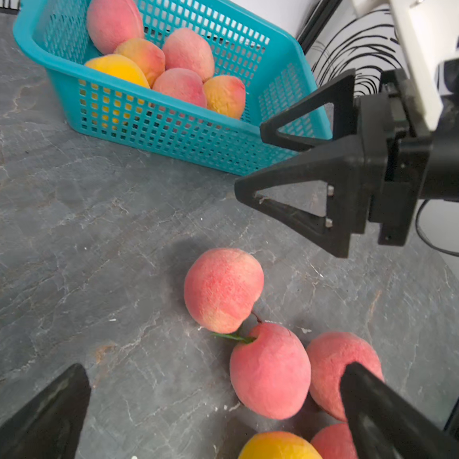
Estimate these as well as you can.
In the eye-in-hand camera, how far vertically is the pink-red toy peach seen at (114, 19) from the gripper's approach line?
Roughly 0.155 m up.
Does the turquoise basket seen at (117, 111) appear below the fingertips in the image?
No.
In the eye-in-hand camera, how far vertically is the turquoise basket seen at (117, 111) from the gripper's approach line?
Roughly 0.061 m up.
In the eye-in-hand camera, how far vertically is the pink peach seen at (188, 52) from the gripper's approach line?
Roughly 0.122 m up.
